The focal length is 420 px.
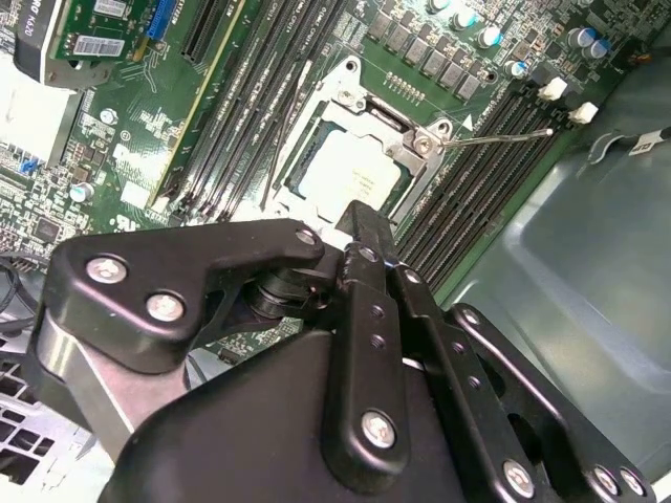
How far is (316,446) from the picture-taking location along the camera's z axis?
0.207 ft

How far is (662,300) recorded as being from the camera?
14.1 cm

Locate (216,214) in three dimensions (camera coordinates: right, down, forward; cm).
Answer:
(-6.5, -1.9, 23.0)

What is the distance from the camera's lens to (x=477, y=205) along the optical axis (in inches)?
9.08

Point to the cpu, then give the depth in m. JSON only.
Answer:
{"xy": [351, 169], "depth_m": 0.217}

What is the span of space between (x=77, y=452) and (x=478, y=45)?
31.1cm

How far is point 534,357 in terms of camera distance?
0.18m

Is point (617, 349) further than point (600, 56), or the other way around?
point (600, 56)

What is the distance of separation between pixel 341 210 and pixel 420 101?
0.07m

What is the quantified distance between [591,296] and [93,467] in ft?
0.78

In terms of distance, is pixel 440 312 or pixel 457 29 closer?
pixel 440 312

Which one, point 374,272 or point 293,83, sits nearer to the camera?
point 374,272

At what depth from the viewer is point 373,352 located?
0.259ft

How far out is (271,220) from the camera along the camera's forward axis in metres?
0.11

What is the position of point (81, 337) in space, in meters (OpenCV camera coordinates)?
(-0.041, 0.014, 0.066)

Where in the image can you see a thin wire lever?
(504, 137)

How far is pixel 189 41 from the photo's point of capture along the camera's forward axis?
0.627 feet

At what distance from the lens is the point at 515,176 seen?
224 millimetres

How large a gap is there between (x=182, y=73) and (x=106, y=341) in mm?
177
